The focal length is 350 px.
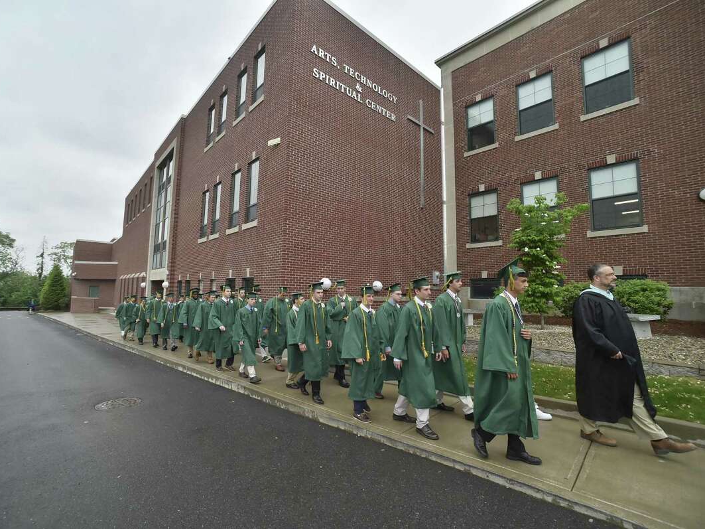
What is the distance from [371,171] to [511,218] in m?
5.71

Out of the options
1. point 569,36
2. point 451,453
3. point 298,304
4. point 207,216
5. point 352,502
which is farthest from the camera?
point 207,216

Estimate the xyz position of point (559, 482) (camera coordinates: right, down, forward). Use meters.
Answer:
(2.05, 2.17, 3.63)

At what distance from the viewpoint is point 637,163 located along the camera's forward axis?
11.5 m

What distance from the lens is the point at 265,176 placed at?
11867 millimetres

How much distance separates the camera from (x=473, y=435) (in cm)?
426

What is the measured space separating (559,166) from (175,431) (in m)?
14.0

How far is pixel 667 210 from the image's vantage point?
10839 mm

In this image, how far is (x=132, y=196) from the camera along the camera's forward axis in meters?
34.8

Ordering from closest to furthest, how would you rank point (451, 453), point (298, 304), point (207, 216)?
point (451, 453) < point (298, 304) < point (207, 216)

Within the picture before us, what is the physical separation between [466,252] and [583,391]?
11085 mm

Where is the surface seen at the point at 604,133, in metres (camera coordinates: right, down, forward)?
(8.28, -4.34, 12.09)

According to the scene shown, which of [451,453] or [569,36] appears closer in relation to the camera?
[451,453]

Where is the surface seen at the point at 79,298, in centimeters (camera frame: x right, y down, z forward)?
(-3213, 397, 3988)

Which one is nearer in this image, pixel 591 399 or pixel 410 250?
pixel 591 399

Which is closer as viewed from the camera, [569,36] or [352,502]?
[352,502]

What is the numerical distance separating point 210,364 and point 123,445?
18.0 ft

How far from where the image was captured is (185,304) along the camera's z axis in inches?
440

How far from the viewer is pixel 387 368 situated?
6.63 m

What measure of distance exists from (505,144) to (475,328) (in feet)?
25.6

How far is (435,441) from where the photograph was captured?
182 inches

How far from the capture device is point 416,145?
15617 millimetres

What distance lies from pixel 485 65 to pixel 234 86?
1078 centimetres
